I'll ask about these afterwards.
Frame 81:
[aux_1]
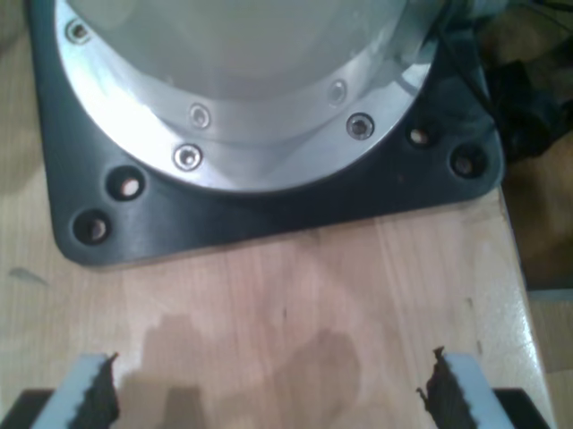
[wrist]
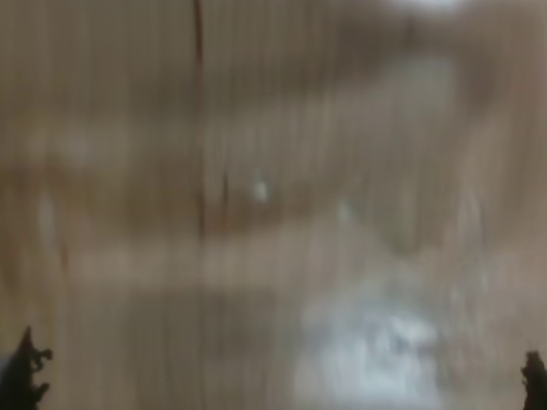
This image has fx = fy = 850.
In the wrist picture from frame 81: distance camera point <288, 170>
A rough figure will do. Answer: Somewhere near 174 mm.
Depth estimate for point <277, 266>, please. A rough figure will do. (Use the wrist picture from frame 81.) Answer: Its depth is about 179 mm.
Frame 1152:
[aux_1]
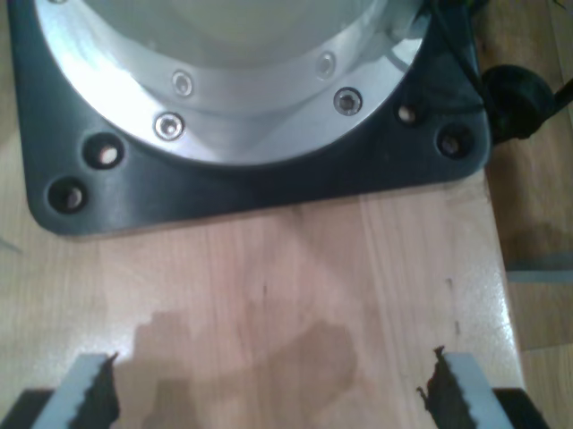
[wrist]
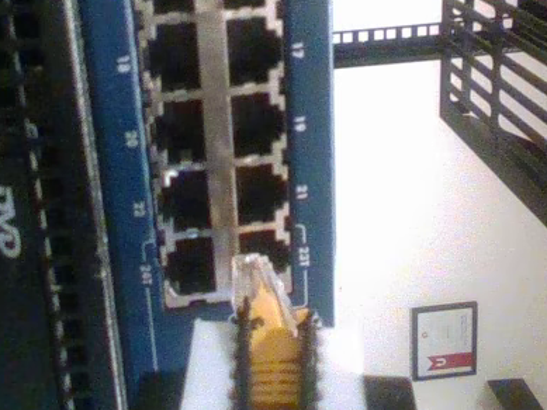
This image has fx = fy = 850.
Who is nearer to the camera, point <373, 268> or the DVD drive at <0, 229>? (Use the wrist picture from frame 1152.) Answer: The DVD drive at <0, 229> is closest.
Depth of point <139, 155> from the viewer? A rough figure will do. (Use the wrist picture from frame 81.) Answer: 171 mm or so.
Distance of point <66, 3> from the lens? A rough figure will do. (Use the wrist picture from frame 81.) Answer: Maybe 162 mm.
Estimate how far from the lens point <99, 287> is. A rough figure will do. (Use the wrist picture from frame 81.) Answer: The depth is 177 mm.
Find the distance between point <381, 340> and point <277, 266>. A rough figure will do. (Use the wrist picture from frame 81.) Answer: approx 28 mm
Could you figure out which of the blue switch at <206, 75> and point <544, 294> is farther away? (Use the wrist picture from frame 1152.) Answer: Point <544, 294> is the farther one.
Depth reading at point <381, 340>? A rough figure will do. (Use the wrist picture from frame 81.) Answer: Maybe 185 mm.
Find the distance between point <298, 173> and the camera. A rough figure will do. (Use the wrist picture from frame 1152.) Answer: Point <298, 173> sits about 162 mm away.
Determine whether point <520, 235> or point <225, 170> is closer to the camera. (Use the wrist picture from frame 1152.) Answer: Pretty sure it's point <225, 170>.
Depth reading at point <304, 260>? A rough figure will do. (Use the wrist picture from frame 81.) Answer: Approximately 179 mm.
